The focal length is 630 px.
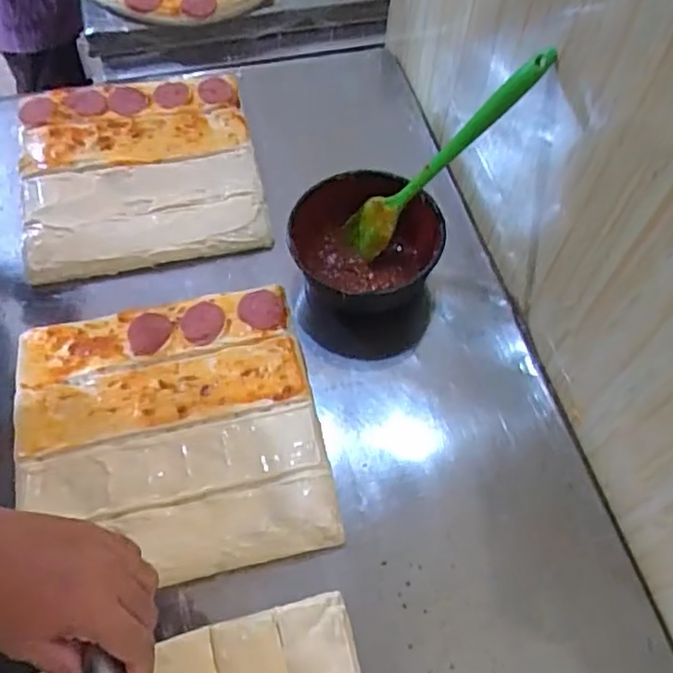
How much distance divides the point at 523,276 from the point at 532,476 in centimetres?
19.6

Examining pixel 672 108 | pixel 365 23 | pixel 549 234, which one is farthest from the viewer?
pixel 365 23

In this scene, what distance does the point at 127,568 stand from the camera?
0.365 meters

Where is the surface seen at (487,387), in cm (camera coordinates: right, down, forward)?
(14.1, 4.7, 58.8)

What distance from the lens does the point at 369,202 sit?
2.032ft

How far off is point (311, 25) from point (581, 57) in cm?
54.6

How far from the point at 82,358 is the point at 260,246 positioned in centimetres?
20.7

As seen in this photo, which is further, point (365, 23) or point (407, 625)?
point (365, 23)

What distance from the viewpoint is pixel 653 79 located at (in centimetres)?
38.2

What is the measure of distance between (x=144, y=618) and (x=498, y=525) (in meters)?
0.290

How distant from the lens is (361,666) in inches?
18.03

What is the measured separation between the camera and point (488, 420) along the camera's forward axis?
0.573 m

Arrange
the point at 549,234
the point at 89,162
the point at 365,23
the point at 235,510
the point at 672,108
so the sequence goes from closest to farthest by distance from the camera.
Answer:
the point at 672,108 → the point at 235,510 → the point at 549,234 → the point at 89,162 → the point at 365,23

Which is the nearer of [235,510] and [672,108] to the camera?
[672,108]

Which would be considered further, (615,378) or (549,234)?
(549,234)

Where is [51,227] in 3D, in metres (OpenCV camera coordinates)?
(-0.286, -0.109, 0.633)

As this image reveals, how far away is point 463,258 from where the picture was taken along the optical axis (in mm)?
631

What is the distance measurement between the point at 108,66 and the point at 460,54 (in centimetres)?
47.3

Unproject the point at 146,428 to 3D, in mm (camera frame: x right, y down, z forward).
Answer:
(-161, 78, 535)

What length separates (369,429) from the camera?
22.25 inches

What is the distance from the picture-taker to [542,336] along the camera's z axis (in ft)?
1.912

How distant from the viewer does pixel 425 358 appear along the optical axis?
59.9 centimetres

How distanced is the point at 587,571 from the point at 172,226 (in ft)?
1.625
